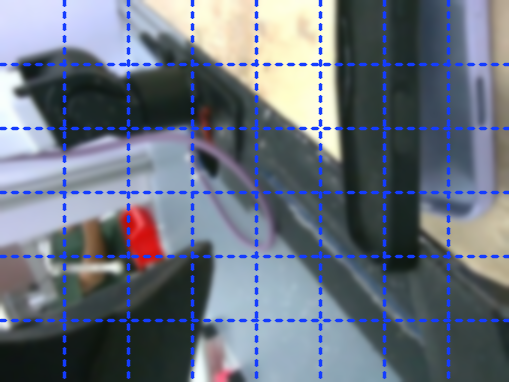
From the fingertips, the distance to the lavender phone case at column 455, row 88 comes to 0.100 m.
